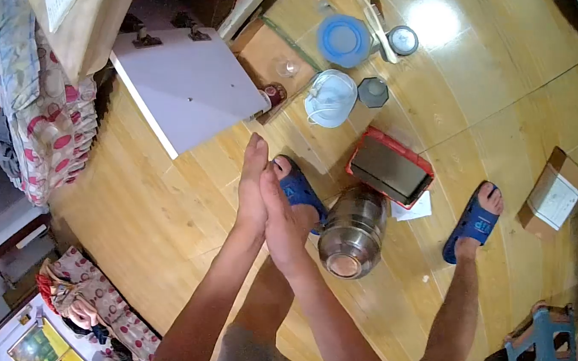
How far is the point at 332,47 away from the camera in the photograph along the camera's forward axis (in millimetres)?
354

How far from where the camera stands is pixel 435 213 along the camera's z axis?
26.01 inches

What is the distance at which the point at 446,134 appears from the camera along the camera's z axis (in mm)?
546

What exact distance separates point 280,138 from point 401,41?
42.6 cm

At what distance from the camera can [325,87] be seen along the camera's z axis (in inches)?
23.76

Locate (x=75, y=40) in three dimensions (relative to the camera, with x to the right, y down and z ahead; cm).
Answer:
(-27.6, -19.5, 22.5)

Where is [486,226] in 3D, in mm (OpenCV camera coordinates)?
(524, 110, 540)

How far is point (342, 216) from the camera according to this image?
2.016ft

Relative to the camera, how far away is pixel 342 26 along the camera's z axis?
0.34 metres

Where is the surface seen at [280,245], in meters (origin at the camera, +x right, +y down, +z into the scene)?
(-0.009, 0.072, 0.287)

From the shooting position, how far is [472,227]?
1.864ft

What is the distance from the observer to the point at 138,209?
141.3 centimetres

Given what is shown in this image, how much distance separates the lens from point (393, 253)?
30.61 inches
